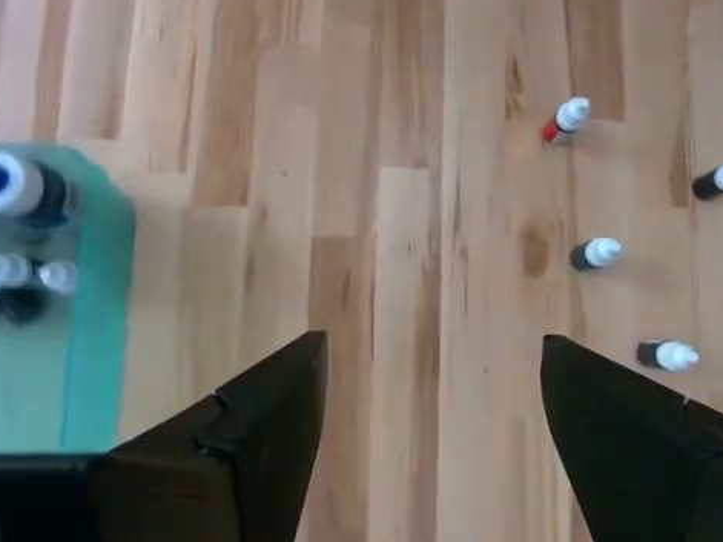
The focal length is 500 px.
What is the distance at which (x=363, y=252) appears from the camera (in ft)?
1.105

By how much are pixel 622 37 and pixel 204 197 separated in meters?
0.323

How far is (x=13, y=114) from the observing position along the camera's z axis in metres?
0.358

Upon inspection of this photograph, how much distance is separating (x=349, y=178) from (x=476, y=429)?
0.616 ft

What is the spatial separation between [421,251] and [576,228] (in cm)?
10.9

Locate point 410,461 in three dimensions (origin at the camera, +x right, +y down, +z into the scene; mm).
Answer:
(32, 123, 317)

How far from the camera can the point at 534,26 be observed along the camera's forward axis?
35.5 cm

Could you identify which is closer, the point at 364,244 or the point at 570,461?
the point at 570,461

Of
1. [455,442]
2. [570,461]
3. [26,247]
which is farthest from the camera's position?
[26,247]

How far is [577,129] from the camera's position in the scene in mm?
343

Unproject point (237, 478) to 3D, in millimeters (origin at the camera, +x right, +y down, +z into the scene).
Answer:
(-16, 26, 64)

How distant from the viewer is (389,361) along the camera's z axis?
0.326 metres

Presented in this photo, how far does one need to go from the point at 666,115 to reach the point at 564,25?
0.100 meters

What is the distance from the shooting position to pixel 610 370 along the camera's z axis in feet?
0.267

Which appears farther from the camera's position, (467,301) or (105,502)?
(467,301)

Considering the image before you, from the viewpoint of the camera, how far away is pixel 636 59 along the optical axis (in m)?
0.349

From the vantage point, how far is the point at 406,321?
1.081 ft

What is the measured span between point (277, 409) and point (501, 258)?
0.281 metres

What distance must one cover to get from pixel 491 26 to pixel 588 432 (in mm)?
348

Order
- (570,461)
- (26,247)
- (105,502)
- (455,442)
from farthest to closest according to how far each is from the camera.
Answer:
(26,247) → (455,442) → (570,461) → (105,502)

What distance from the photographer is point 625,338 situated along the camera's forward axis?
32.3 cm

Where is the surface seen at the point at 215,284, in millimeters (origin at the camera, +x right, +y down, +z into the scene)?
(-96, 9, 337)

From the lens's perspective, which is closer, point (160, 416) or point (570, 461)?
point (570, 461)
